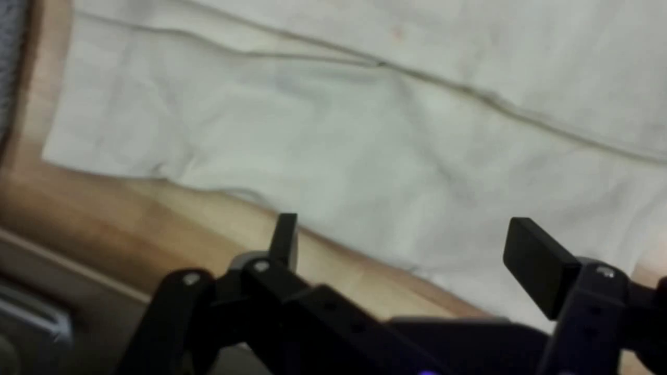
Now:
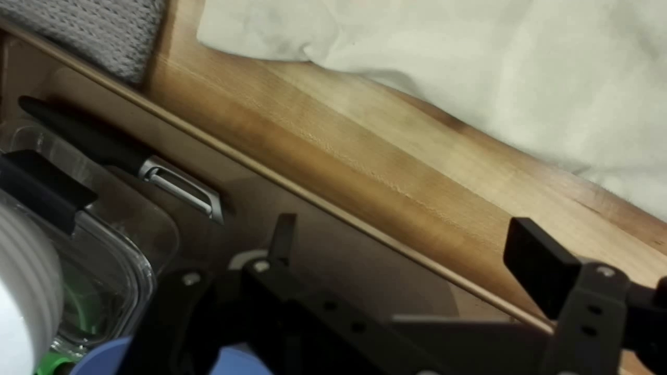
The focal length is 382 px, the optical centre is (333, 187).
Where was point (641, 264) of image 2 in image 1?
hidden
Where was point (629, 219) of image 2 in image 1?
[459, 306]
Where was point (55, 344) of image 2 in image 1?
out of view
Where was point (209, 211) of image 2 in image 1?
[55, 332]
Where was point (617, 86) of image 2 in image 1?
[428, 201]
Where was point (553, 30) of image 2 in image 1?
[375, 157]
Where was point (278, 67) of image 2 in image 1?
[134, 183]
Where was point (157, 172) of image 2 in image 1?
out of view
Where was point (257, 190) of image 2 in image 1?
[114, 305]
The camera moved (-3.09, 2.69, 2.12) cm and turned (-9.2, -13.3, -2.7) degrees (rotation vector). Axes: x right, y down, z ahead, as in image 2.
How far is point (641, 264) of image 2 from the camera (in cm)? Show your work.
Same point in image 1: hidden, so can't triangulate
Depth by eye ≈ 23.3 cm
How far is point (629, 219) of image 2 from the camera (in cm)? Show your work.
Same point in image 1: (459, 306)
Lens distortion: small
Corrected for the turn = (459, 306) rotated by (9.2, 13.3, 2.7) degrees = (555, 259)
Shift in x = 555 − 629 = -74 px
Pixels from centre = 555 − 333 = 222 px
Depth = (focal length × move right − pixels from centre × move ahead) ÷ shift = (382 × (-3.09) − 222 × 2.12) ÷ (-74) = (-1180.38 − 470.64) ÷ (-74) = -1651.02 ÷ (-74) = 22.3 cm
